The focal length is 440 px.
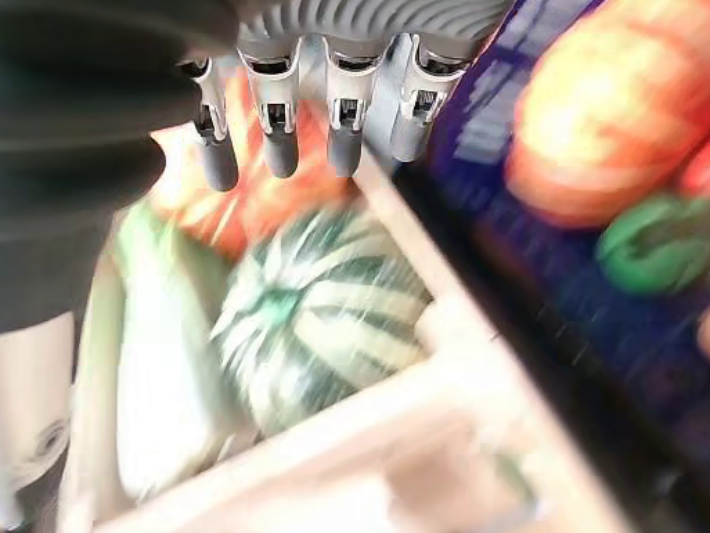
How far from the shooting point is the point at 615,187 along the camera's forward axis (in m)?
0.376

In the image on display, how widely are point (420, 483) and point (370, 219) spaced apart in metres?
0.225

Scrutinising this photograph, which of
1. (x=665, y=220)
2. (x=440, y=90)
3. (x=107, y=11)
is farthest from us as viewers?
(x=665, y=220)

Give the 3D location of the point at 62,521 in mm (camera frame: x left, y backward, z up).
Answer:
(240, -335, -209)

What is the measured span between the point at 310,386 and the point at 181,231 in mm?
228

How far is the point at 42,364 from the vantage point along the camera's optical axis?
6.1 cm

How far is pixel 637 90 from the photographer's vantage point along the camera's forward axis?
33.7 cm

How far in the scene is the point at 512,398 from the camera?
253mm

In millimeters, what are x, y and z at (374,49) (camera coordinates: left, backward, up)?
(-5, -118, 57)

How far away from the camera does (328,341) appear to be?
1.068 feet

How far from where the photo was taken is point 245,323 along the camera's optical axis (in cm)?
38.2

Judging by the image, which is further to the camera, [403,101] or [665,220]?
[665,220]

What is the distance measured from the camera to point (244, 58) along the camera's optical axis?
121 mm

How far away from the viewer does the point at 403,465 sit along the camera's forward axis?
14.97 inches

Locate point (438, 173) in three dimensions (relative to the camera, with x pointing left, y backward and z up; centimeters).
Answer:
(-7.8, -42.8, 8.8)

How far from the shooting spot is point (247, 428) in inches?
14.01

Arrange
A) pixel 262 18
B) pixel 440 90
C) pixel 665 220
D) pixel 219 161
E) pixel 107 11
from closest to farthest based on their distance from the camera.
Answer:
1. pixel 107 11
2. pixel 262 18
3. pixel 440 90
4. pixel 219 161
5. pixel 665 220

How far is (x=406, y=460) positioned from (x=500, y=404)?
0.153 metres

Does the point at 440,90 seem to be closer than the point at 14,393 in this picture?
No

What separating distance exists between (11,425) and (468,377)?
0.244 meters

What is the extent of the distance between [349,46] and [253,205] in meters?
0.331

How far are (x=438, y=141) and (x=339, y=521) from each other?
0.387 m

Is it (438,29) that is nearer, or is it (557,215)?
(438,29)
